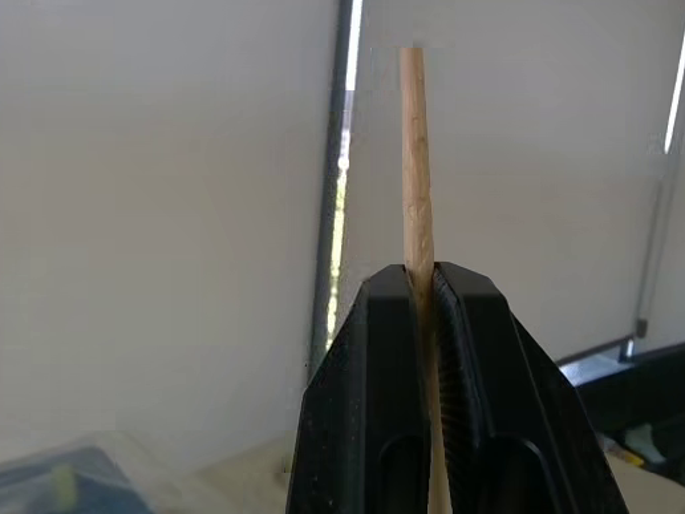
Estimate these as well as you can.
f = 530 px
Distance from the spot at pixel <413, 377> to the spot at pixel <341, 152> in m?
roughly 0.706 m
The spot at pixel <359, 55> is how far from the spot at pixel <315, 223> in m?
roughly 0.248 m
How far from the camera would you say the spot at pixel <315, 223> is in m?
roughly 0.757 m
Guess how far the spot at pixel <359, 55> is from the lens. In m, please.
roughly 0.734 m
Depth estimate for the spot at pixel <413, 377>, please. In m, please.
roughly 0.065 m
